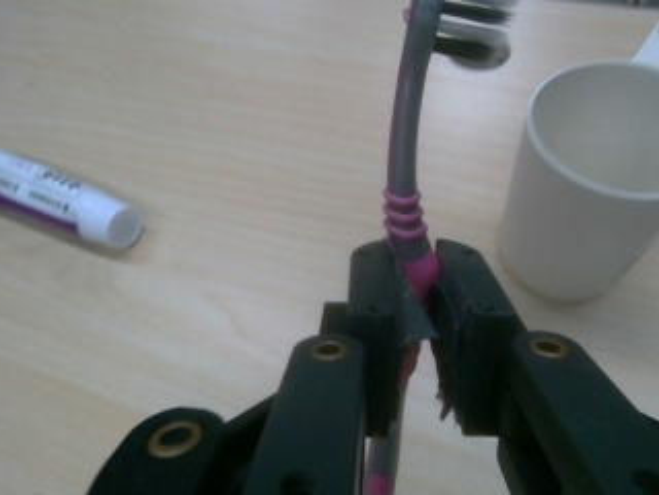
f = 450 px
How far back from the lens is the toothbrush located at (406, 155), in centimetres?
8.8 cm
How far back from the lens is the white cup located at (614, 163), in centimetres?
21.0 cm
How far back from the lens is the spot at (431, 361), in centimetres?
22.2 cm
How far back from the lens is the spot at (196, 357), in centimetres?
24.7 cm
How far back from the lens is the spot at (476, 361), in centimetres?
7.4 cm
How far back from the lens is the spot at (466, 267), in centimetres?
8.9 cm
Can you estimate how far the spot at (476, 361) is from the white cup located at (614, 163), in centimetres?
18.9 cm
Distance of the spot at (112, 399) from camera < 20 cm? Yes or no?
no
